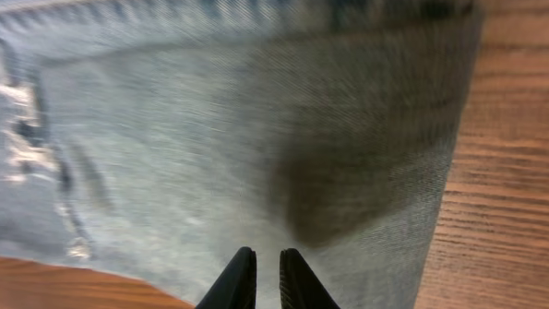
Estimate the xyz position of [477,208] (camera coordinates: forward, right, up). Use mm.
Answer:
(118, 79, -21)

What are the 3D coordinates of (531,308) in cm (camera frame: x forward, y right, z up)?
(12.8, 10.8, -6.5)

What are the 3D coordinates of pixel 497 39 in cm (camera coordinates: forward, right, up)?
(9.4, 6.9, 3.6)

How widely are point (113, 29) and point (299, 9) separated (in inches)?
3.39

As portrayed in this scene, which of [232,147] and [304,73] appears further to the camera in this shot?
[232,147]

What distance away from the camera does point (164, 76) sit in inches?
5.31

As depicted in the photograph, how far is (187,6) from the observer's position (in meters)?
0.12

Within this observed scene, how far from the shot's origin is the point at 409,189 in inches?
4.80

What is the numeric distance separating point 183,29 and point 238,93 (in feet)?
0.11

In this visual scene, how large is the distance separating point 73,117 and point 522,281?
0.23 metres

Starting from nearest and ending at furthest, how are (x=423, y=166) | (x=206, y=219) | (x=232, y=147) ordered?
(x=423, y=166), (x=232, y=147), (x=206, y=219)

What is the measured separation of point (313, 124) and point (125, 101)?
3.69 inches

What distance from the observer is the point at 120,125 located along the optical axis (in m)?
0.15

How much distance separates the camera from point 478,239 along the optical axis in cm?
12.3

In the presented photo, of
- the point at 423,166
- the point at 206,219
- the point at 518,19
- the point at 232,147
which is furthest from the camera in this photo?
the point at 206,219

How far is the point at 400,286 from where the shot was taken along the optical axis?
0.14 m

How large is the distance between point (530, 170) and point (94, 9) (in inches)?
7.38

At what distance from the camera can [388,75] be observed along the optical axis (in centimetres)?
10.7

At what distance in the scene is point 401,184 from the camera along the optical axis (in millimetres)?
122

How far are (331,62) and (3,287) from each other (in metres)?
0.43

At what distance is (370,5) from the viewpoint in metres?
0.10

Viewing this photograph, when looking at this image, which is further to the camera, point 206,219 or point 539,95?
point 206,219

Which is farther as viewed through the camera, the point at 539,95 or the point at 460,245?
the point at 460,245
